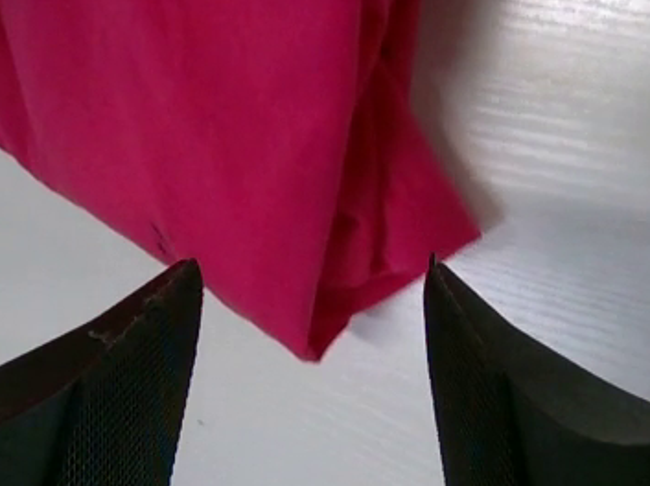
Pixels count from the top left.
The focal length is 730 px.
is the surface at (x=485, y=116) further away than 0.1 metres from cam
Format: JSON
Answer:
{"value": true}
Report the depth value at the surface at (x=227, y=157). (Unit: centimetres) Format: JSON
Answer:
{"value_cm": 19.8}
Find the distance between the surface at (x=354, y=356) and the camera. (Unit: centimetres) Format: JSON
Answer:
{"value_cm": 24.3}
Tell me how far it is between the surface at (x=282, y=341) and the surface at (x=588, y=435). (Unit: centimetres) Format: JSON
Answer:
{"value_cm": 15.7}
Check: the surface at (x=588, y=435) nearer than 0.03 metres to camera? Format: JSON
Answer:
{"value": false}
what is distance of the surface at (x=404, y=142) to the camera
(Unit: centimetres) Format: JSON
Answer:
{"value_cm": 19.2}
